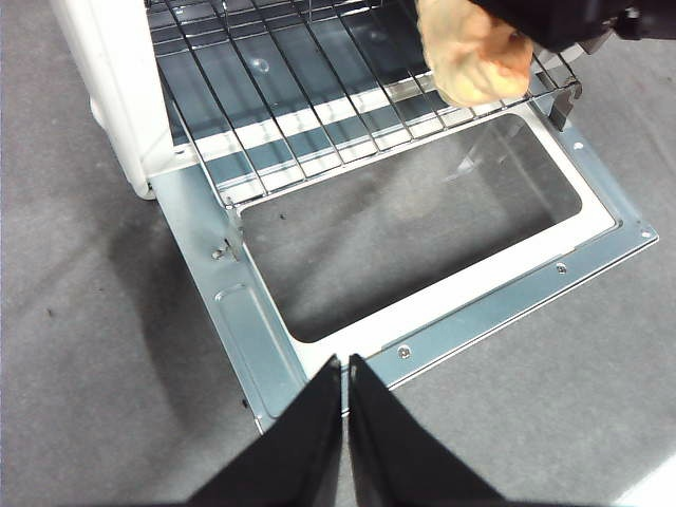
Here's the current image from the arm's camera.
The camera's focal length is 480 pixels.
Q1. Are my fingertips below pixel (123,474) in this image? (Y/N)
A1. N.

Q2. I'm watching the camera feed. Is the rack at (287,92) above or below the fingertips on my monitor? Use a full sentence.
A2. In the photo, the rack at (287,92) is above the fingertips.

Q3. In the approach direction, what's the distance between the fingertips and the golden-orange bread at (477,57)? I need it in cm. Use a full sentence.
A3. To be level with the golden-orange bread at (477,57), the gripper must still advance 14.4 cm.

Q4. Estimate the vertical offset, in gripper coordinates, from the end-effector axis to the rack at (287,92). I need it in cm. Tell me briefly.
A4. It's 6.0 cm up in the gripper's frame.

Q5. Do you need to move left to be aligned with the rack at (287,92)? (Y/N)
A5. Y

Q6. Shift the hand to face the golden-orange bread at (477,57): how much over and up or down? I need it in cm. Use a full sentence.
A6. In the plane normal to the approach direction, the tool must move to align with the golden-orange bread at (477,57) by 6.6 cm right and 7.9 cm up.

